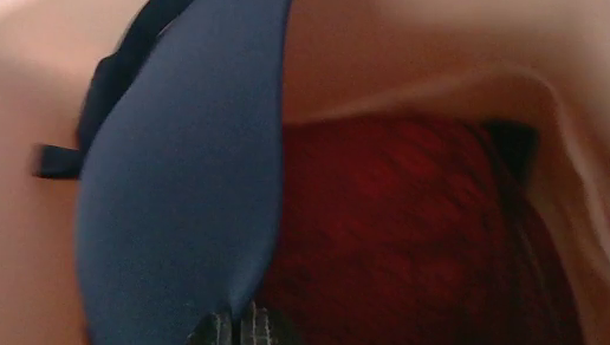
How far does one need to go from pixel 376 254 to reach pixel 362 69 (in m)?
0.075

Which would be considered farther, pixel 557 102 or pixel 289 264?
pixel 557 102

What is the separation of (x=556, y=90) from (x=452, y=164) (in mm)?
47

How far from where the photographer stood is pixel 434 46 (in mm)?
185

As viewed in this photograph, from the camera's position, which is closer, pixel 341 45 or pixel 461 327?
pixel 461 327

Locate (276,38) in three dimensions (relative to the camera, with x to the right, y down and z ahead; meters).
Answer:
(-0.007, -0.030, 0.113)

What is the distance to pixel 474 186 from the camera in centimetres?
16.8

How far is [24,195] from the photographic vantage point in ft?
0.568

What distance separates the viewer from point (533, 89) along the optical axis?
0.189m

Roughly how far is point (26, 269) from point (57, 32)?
8.5cm

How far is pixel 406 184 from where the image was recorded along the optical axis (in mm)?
162

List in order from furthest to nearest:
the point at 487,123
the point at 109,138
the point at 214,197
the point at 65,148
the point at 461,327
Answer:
the point at 487,123 → the point at 65,148 → the point at 461,327 → the point at 109,138 → the point at 214,197

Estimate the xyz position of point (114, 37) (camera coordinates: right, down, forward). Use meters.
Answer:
(-0.067, -0.048, 0.170)

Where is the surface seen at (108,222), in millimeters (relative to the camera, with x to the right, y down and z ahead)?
(-51, 13, 126)

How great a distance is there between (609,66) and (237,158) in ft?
0.347

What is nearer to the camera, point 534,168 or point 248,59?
point 248,59

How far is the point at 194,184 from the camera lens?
0.113m

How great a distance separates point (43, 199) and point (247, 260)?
120 millimetres

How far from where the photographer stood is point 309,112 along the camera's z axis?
21.3 centimetres

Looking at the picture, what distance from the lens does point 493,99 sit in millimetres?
199

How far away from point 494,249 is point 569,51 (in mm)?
65

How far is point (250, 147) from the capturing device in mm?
109

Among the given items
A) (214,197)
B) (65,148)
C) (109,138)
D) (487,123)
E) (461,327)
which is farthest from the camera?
(487,123)
